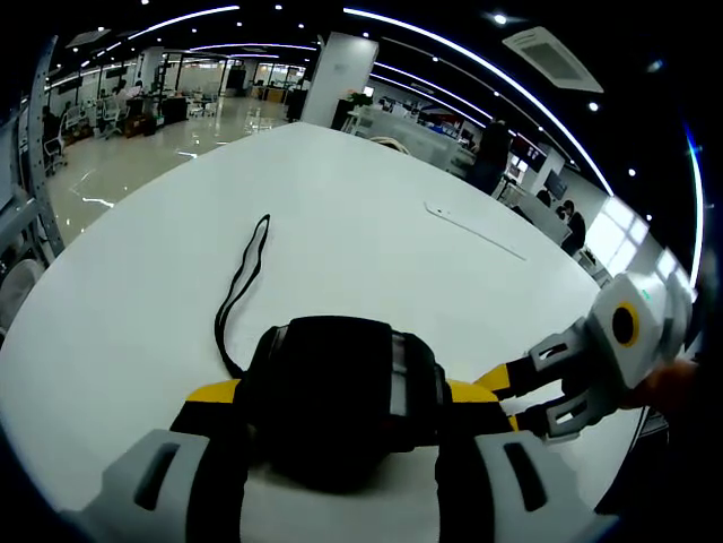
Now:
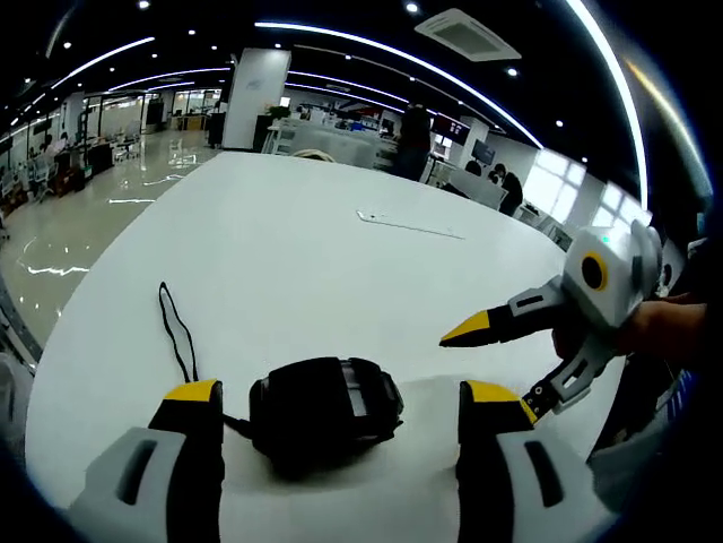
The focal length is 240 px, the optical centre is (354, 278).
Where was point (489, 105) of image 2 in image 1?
[568, 137]
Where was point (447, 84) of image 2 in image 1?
[530, 106]
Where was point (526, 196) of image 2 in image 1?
[588, 241]
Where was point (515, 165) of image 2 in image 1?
[583, 207]
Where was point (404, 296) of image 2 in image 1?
[457, 298]
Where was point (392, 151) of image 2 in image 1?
[468, 162]
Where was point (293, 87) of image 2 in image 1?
[377, 79]
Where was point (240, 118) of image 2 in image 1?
[321, 98]
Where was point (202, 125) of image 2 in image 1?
[283, 98]
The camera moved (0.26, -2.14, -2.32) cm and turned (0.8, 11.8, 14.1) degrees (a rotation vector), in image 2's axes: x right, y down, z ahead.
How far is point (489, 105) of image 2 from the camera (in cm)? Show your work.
Match in image 1: (568, 137)
Lens distortion: too large to triangulate
Depth: about 396.7 cm
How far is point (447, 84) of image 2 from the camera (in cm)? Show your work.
Match in image 1: (530, 106)
Lens distortion: too large to triangulate
Depth: about 389.4 cm
